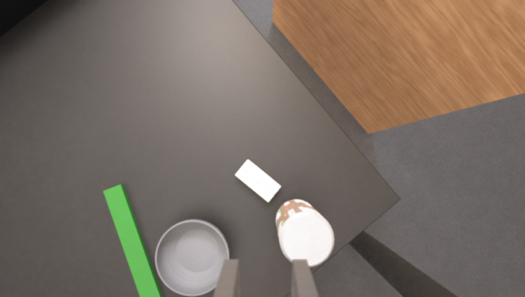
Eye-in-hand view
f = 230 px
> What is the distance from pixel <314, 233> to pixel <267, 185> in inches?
5 inches.
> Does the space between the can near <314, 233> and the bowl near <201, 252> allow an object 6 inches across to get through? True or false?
False.
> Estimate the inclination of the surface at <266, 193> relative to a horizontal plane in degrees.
0°.
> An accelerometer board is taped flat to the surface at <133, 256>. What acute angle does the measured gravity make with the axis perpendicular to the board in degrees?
0°.
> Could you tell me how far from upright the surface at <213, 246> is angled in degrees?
90°.
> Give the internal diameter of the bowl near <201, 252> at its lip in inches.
5 inches.
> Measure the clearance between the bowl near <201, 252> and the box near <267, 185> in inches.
3 inches.
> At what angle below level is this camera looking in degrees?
87°.
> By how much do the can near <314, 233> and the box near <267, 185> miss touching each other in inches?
1 inch.
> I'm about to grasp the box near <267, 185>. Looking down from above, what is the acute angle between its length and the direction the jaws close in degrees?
39°.
